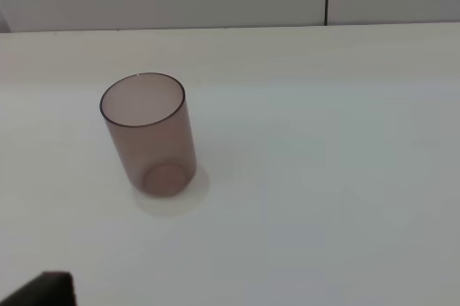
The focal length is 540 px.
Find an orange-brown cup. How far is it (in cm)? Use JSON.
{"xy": [144, 106], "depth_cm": 48.3}
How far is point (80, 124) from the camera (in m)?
0.57
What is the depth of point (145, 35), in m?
0.70
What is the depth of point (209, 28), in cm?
70.4
